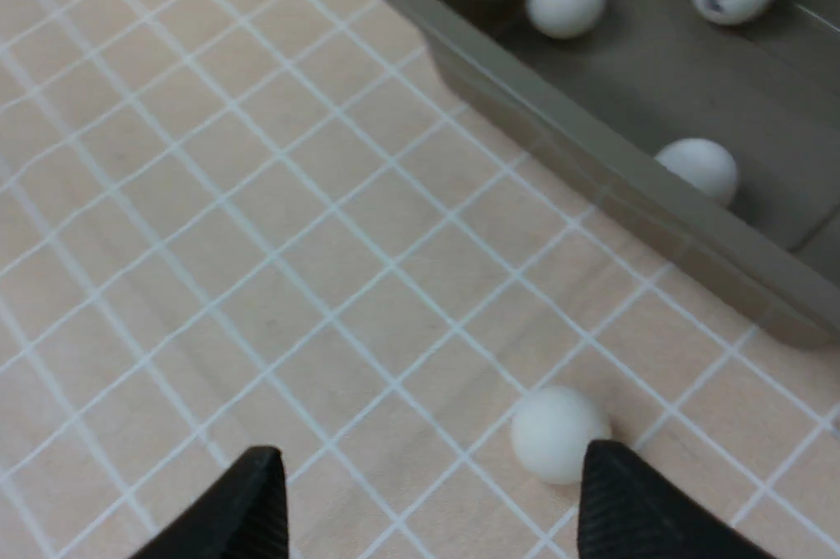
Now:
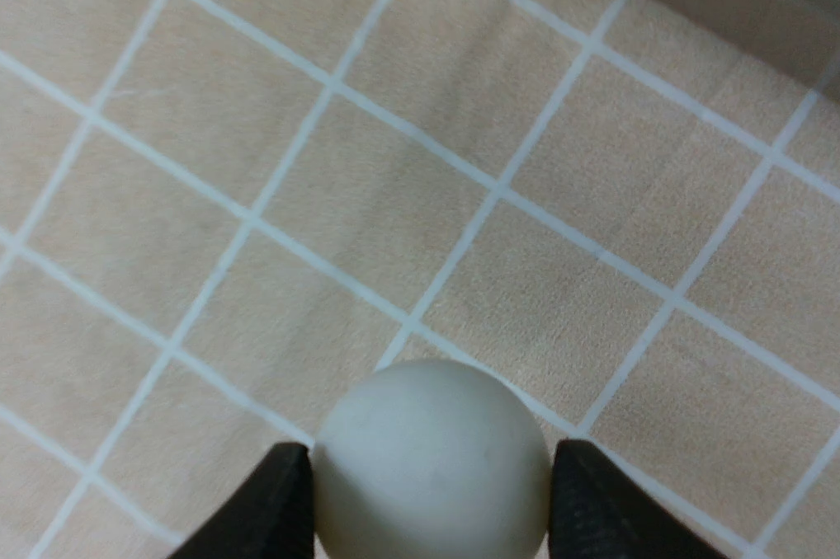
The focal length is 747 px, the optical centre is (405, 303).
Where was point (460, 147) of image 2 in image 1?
[575, 318]
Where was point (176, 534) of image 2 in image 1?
[374, 481]
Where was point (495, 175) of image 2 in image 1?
[590, 335]
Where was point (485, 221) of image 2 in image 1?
[580, 356]
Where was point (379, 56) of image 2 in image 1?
[544, 269]
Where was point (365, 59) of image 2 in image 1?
[537, 269]
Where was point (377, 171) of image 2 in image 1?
[530, 320]
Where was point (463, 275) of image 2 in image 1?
[563, 380]
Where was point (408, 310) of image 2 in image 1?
[530, 390]
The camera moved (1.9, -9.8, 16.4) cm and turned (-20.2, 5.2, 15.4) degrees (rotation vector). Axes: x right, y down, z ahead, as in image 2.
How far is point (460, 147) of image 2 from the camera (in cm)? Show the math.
In image 1: (575, 318)
Lens distortion: small
Corrected for the turn = (575, 318) rotated by (20.2, -5.2, -15.4) degrees = (475, 10)
Disparity in y = 10 − 147 = -137 px
Pixels from centre = 10 − 303 = -293 px
Depth = (focal length × move down − pixels from centre × move ahead) / disparity = (747 × (-9.8) − (-293) × 16.4) / (-137) = (-7320.6 − (-4805.2)) / (-137) = -2515.4 / (-137) = 18.4 cm
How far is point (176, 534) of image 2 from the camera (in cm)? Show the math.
In image 1: (374, 481)
Lens distortion: small
Corrected for the turn = (374, 481) rotated by (20.2, -5.2, -15.4) degrees = (320, 228)
Disparity in y = 228 − 534 = -306 px
Pixels from centre = 228 − 303 = -75 px
Depth = (focal length × move down − pixels from centre × move ahead) / disparity = (747 × (-9.8) − (-75) × 16.4) / (-306) = (-7320.6 − (-1230)) / (-306) = -6090.6 / (-306) = 19.9 cm
